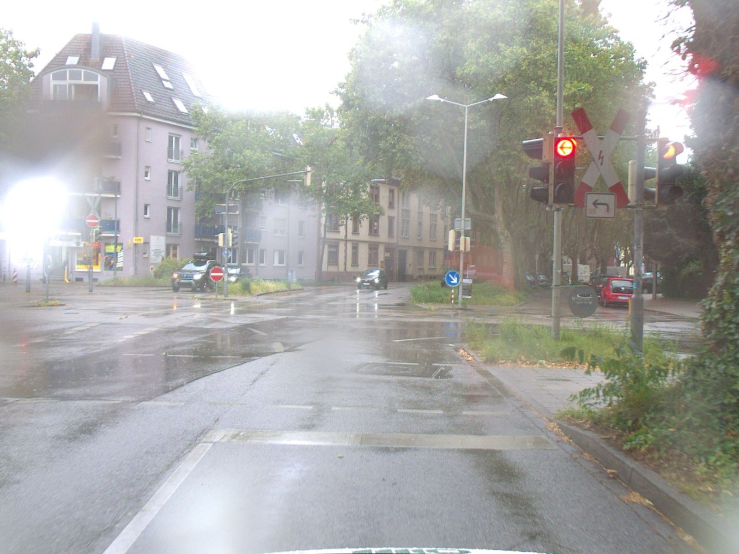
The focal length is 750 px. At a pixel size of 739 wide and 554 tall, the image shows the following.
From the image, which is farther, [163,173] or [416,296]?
[163,173]

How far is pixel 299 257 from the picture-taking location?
73.1 meters

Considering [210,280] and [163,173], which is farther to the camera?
[163,173]

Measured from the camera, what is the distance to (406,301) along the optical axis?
36.8 meters

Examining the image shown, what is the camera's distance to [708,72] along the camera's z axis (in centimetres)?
602

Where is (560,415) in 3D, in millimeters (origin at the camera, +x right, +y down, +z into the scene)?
(1961, 1358, 7647)

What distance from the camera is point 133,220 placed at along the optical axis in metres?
55.5

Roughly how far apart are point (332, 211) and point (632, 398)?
2399 inches

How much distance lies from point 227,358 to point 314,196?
3752 centimetres

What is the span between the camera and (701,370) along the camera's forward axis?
6.06m

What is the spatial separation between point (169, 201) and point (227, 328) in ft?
93.1

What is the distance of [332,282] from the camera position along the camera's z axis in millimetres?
71575

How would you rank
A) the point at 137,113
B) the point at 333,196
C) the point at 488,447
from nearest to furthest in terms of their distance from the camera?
the point at 488,447 → the point at 137,113 → the point at 333,196

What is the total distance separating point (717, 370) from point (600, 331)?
29.0ft

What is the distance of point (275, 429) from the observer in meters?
6.97

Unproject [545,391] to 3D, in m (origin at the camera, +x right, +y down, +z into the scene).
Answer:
(2.21, 1.37, 9.34)

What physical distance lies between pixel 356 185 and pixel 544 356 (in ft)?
193

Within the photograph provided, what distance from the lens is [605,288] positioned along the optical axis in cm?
3876

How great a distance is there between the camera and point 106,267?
5561 centimetres

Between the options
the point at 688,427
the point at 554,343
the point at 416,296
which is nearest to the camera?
the point at 688,427

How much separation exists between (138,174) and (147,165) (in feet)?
3.69

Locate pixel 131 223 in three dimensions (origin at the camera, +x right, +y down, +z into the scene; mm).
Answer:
(-17685, -3789, 55578)

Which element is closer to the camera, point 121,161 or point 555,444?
point 555,444
